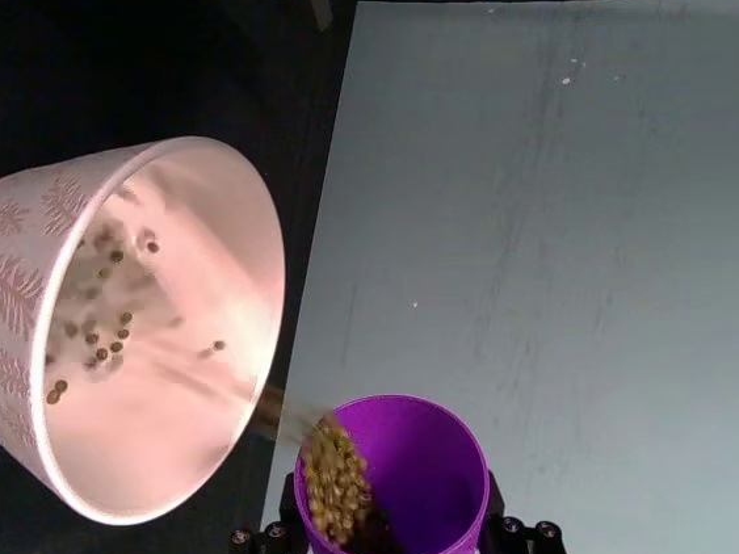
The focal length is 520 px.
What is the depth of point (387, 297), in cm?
72.7
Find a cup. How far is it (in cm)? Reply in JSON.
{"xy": [419, 483], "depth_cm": 16.6}
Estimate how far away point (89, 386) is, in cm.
22.0
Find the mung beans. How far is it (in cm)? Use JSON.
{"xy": [332, 481], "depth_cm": 15.3}
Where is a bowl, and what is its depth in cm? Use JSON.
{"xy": [13, 313], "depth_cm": 12.4}
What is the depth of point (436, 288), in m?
0.707
